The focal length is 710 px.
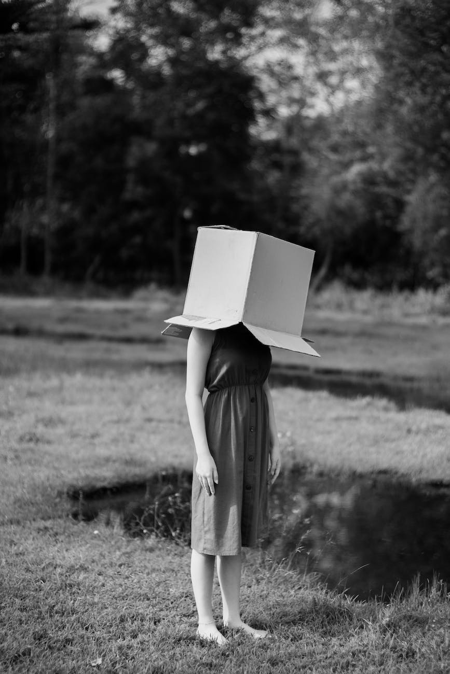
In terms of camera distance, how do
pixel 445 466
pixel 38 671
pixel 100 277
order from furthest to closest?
pixel 100 277
pixel 445 466
pixel 38 671

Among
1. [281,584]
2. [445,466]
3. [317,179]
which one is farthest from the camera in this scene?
[317,179]

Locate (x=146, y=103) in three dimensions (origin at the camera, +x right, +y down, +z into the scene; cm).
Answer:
(-370, -1098, 3328)

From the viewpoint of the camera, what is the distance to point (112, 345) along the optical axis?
14.6 m

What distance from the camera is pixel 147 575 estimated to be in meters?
4.37

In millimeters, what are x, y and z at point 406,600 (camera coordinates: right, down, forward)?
(1052, 1533, 4117)

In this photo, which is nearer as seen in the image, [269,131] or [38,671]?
[38,671]

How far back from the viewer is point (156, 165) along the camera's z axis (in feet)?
106

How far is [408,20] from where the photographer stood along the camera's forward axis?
1770 centimetres

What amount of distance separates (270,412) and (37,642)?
5.28 feet

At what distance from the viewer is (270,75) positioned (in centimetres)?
3544

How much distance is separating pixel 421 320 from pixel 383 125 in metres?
6.79

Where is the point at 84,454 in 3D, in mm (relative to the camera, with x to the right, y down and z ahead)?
(-1337, 1122, 6738)

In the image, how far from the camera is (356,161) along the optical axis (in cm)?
2852

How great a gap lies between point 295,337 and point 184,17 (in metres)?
33.4

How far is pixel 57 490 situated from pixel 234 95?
1222 inches

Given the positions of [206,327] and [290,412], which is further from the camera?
[290,412]

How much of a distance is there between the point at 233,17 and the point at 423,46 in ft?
61.8

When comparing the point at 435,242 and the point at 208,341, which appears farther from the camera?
the point at 435,242

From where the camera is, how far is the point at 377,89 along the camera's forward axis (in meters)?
22.4

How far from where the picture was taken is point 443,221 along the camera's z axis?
22.8 metres

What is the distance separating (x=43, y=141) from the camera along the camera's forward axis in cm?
3219

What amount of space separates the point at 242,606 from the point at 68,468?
2763mm
